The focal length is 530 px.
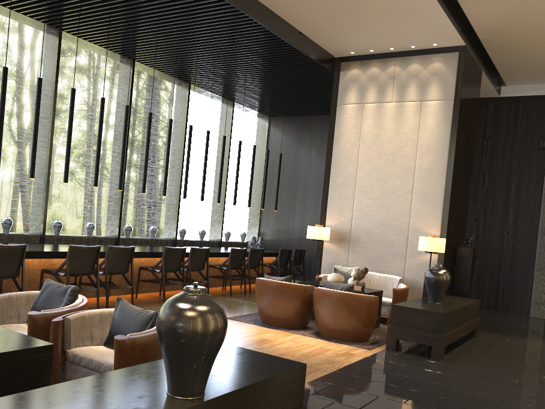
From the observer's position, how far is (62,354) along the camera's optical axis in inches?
139

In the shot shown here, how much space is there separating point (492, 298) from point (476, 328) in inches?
140

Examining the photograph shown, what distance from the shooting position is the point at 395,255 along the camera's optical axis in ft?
27.2

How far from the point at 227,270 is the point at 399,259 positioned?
3168 mm

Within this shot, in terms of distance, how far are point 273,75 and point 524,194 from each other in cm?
524

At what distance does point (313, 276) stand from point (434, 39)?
159 inches

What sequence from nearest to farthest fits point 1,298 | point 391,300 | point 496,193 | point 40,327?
point 40,327
point 1,298
point 391,300
point 496,193

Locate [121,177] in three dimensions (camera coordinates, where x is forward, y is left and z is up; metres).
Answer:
(7.91, 2.24, 0.40)

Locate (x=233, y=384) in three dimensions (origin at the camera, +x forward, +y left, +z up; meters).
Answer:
(2.49, 0.19, -0.86)

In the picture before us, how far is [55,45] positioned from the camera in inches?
326

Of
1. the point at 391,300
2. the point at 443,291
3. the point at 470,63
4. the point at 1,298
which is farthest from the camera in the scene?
the point at 470,63

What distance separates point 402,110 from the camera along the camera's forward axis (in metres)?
8.43

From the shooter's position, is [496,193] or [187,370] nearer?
[187,370]

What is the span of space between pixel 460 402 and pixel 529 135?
24.5 feet

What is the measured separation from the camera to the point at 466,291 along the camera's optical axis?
26.7 ft

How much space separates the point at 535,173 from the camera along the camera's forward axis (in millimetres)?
10078

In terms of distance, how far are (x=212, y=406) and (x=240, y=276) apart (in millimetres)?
7417

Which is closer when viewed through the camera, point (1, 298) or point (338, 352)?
point (1, 298)

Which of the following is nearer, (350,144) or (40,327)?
(40,327)

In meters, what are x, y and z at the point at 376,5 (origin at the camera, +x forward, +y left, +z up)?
(6.90, -1.32, 2.52)

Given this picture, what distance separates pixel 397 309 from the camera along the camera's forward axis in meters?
5.89

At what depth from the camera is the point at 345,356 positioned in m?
5.42

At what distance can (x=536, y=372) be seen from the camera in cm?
549
